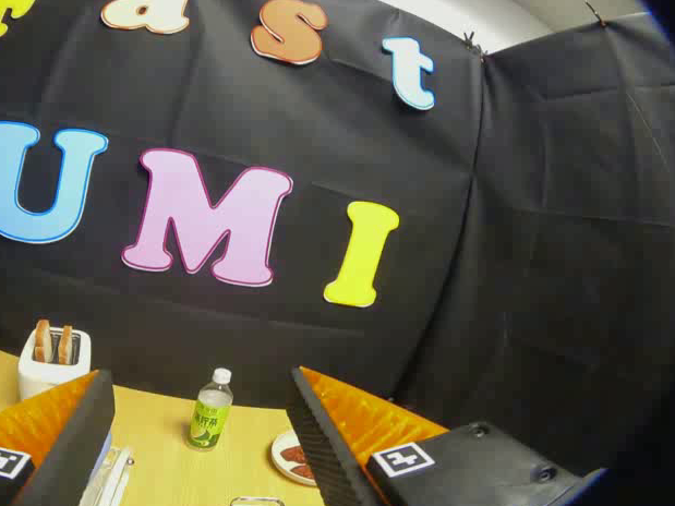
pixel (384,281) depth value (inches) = 37.7
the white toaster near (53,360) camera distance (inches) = 16.9
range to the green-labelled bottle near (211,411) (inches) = 19.9
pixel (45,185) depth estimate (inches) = 22.0
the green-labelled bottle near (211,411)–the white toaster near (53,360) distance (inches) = 11.2
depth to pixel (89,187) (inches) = 23.9
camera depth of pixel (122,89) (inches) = 23.9
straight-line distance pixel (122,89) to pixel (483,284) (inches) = 44.2
